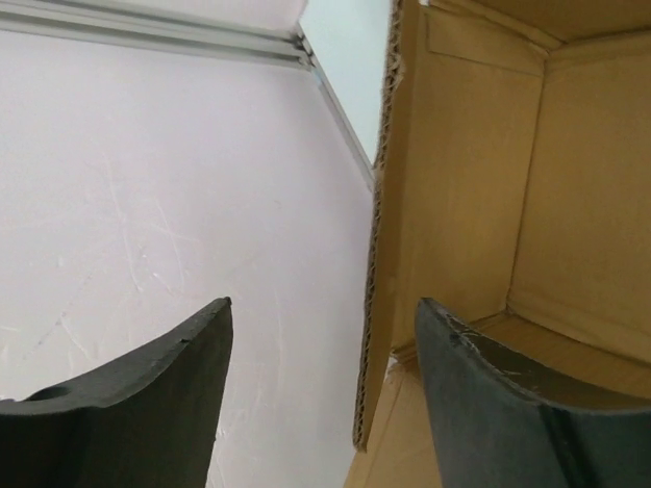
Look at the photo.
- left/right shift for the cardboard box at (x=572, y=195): 15.8 cm to the right
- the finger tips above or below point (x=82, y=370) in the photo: above
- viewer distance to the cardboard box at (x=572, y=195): 28.5 cm
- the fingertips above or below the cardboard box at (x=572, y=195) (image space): below
